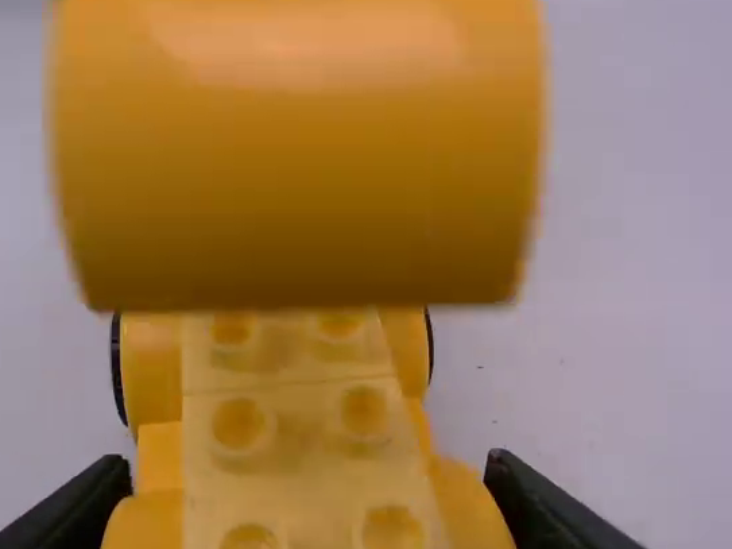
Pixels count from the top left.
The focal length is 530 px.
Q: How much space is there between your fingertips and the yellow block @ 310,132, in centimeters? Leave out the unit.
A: 7.5
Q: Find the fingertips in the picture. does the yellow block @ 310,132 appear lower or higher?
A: higher
